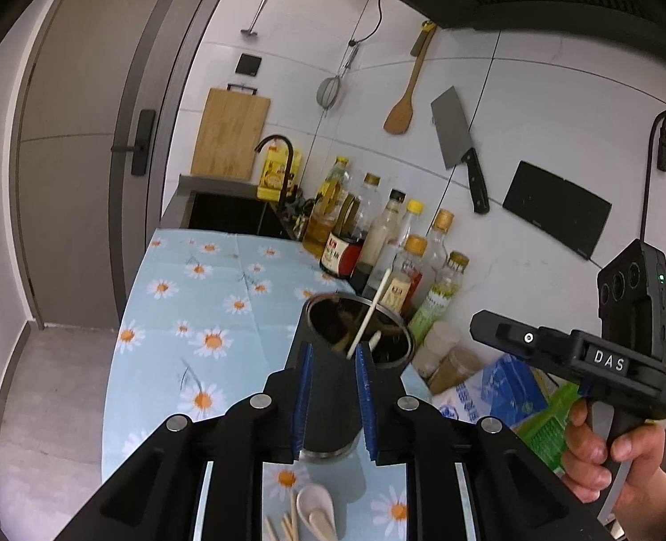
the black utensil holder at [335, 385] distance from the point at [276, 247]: 557mm
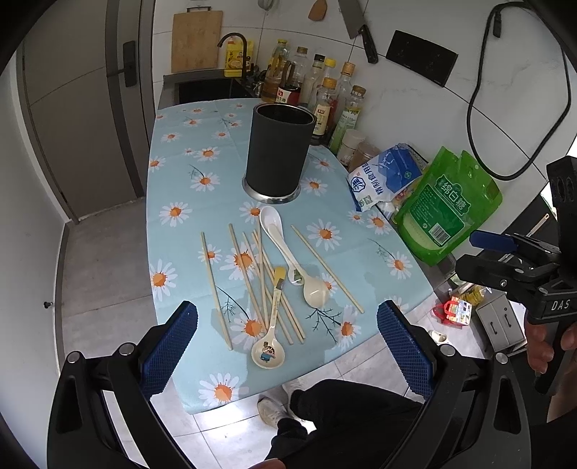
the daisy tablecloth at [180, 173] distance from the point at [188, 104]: 454mm
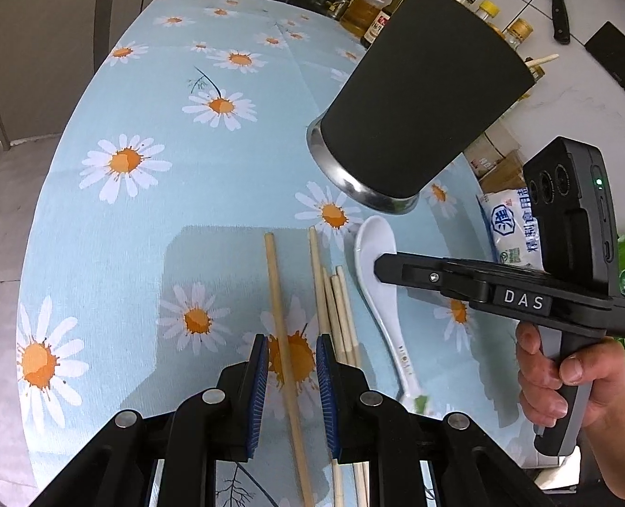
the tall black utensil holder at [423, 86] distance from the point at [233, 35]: 297mm
